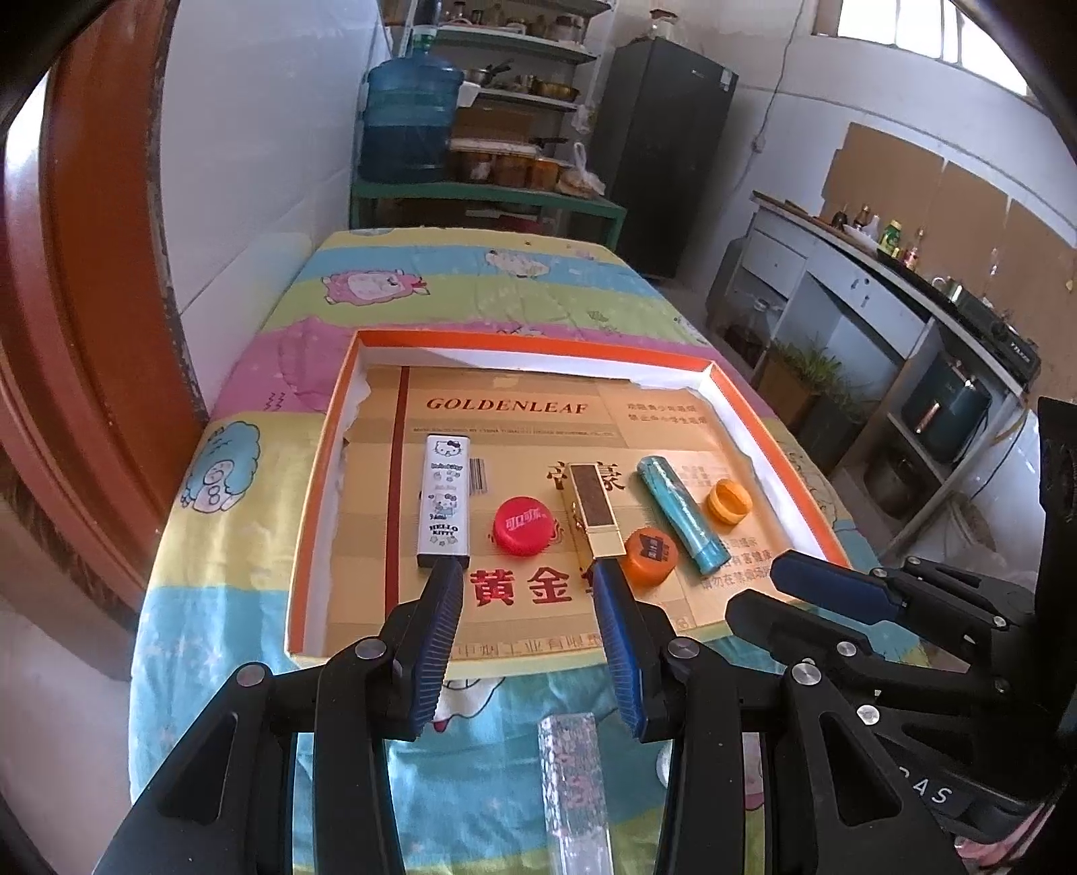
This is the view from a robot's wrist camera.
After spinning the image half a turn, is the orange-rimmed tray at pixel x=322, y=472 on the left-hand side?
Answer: No
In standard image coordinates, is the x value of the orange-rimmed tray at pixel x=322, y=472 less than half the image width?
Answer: Yes
